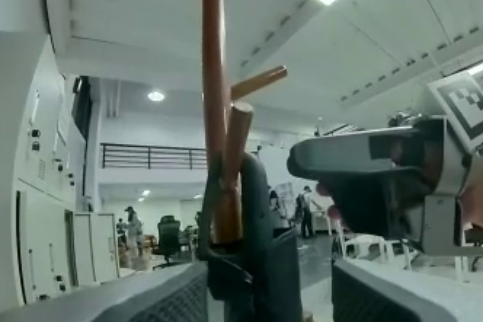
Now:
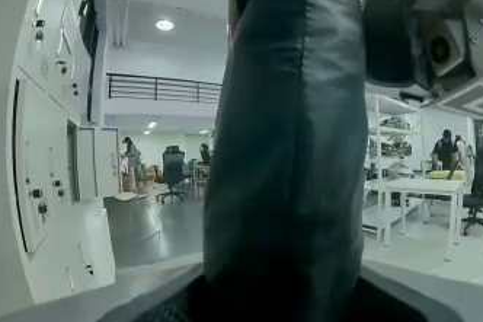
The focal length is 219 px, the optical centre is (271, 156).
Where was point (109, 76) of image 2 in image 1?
[103, 146]
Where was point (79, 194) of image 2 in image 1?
[77, 279]
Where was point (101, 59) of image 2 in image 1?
[94, 130]
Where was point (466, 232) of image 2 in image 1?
[474, 267]
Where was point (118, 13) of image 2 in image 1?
[111, 86]
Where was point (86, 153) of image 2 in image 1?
[83, 239]
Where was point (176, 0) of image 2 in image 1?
[165, 81]
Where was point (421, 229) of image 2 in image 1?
[428, 271]
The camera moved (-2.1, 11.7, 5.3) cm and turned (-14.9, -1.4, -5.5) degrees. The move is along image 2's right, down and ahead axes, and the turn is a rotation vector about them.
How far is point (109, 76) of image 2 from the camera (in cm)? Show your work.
In image 1: (103, 146)
Lens distortion: too large to triangulate
Estimated depth ≈ 532.4 cm
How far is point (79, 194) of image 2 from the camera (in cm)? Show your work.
In image 1: (77, 279)
Lens distortion: too large to triangulate
Estimated depth ≈ 101.3 cm
